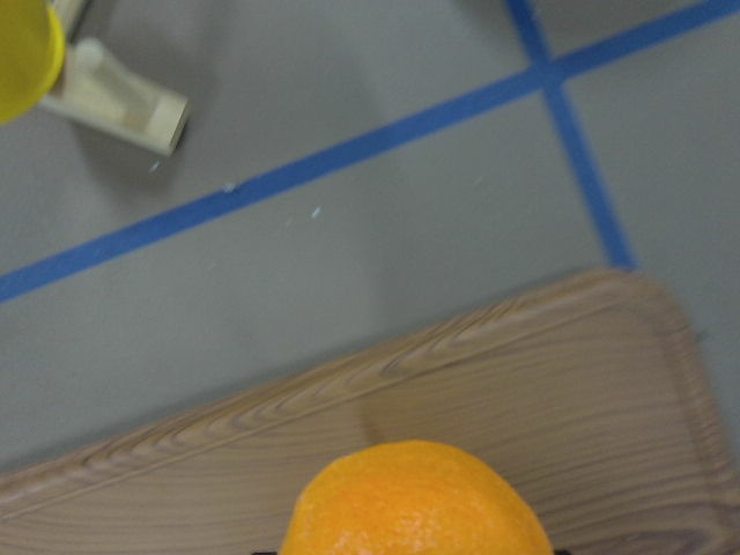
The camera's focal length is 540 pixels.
the point at x=325, y=266 z distance from camera: 8 in.
the point at x=479, y=487 distance to camera: 5 in.
viewer distance to the point at x=397, y=407: 8 in.
distance from the point at x=479, y=487 to the point at x=175, y=78: 7 in.
viewer distance to the point at x=697, y=495: 8 in.
the point at x=549, y=439 distance to camera: 8 in.
